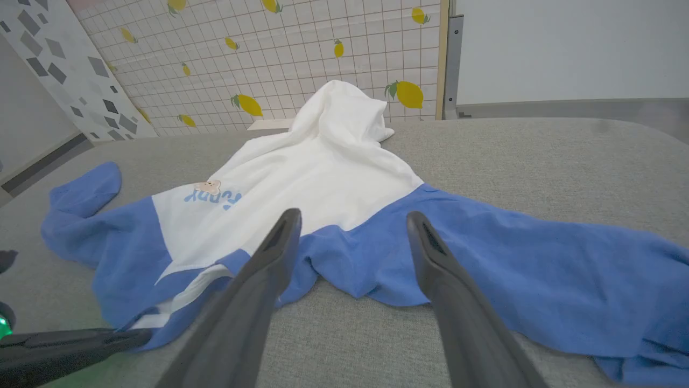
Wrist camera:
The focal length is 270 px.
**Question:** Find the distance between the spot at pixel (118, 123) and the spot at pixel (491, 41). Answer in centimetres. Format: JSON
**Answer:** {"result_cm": 165}

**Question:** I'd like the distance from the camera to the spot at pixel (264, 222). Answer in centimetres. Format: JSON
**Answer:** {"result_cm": 25}

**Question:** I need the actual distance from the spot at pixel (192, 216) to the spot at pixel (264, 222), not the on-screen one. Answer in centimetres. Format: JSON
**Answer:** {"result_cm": 7}

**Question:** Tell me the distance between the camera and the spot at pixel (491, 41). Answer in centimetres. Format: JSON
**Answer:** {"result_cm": 84}

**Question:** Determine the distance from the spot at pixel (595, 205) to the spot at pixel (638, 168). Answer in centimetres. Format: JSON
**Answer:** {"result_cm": 9}

